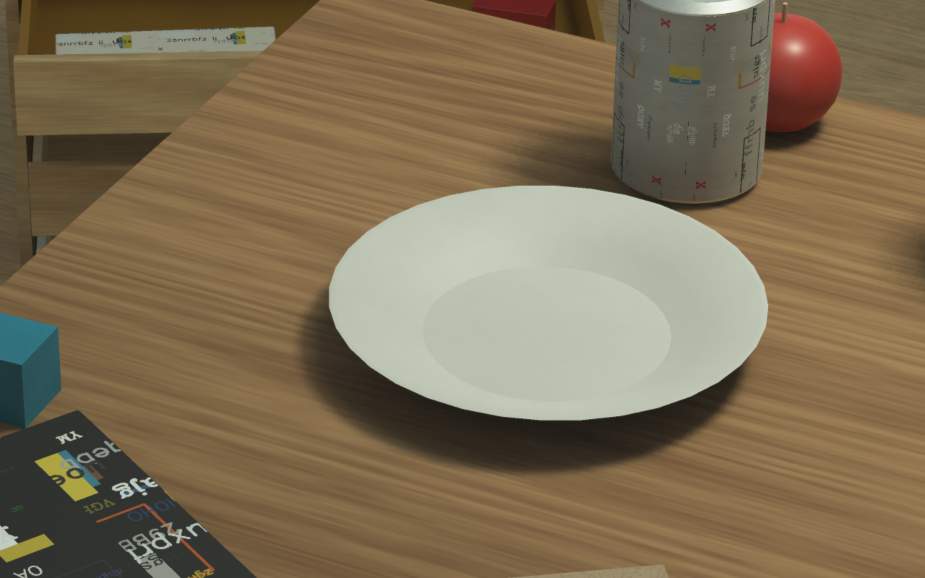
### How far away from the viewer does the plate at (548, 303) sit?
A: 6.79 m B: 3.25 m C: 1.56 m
C: 1.56 m

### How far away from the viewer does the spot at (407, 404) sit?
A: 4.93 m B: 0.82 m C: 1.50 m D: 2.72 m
C: 1.50 m

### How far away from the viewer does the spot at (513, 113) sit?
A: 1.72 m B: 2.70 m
A: 1.72 m

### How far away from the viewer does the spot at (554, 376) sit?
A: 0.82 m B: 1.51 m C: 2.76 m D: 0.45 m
B: 1.51 m

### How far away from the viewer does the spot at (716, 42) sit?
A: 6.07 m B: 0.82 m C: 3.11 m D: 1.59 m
D: 1.59 m

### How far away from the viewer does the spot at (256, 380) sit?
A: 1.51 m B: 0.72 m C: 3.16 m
A: 1.51 m

